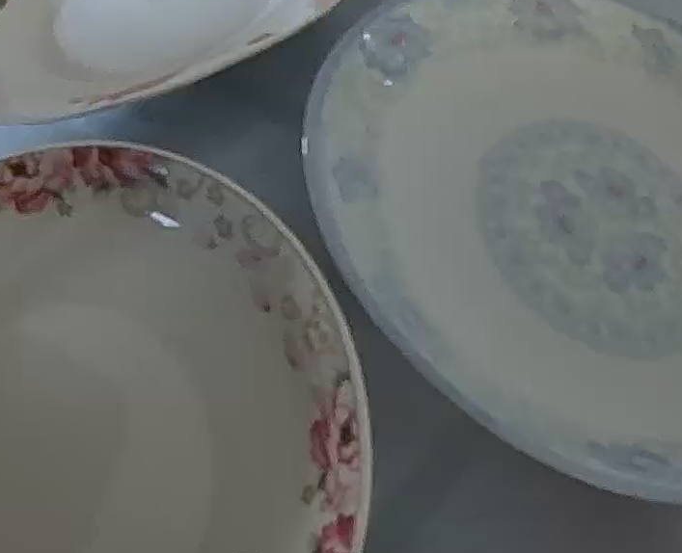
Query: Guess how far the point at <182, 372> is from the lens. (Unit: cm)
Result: About 14.6 cm
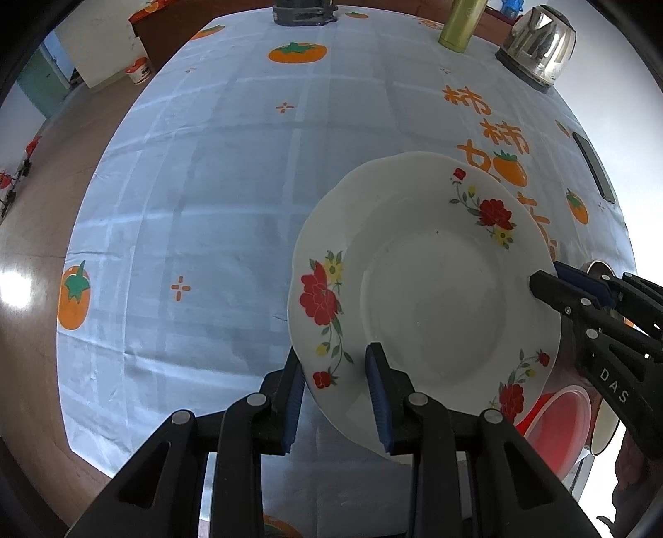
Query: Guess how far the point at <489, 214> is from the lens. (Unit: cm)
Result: About 13.9 cm
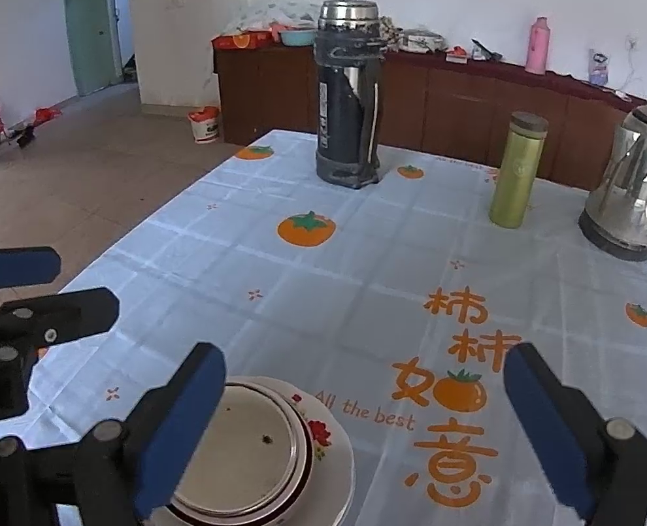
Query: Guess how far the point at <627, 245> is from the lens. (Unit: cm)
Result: About 52.3 cm
